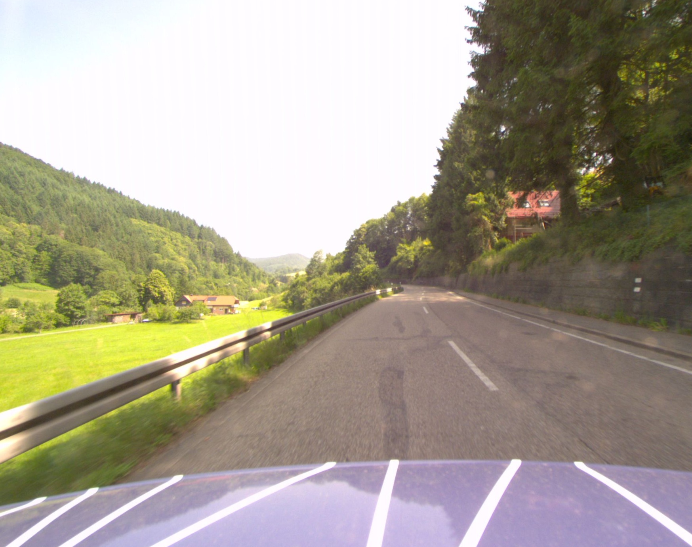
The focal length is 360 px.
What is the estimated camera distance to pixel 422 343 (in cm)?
968

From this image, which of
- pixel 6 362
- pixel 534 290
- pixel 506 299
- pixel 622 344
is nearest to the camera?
pixel 622 344

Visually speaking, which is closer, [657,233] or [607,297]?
[657,233]

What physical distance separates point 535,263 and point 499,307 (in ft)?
9.96

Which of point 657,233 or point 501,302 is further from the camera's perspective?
point 501,302

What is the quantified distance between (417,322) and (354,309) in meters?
4.86

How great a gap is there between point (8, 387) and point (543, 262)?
54.0 m

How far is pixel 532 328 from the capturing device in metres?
11.4

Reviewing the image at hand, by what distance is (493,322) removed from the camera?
1348cm

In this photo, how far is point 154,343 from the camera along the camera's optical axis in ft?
244

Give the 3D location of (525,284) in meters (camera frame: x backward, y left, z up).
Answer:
(-18.97, -10.20, -0.58)

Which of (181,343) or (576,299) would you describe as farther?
(181,343)

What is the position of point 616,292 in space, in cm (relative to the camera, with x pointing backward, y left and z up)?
(-1017, -851, -58)

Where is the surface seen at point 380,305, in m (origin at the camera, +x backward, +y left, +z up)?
(-23.62, -2.49, -2.10)

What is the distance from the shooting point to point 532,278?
1790 centimetres

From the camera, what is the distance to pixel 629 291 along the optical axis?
9.57 meters

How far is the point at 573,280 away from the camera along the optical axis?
522 inches

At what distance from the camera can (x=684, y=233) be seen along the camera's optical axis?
765cm

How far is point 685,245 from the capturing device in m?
7.67

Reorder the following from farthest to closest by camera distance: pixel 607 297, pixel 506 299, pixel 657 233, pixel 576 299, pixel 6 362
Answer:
pixel 6 362, pixel 506 299, pixel 576 299, pixel 607 297, pixel 657 233

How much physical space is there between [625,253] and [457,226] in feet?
119

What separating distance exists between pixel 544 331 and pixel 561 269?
525cm

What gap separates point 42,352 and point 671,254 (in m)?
85.7
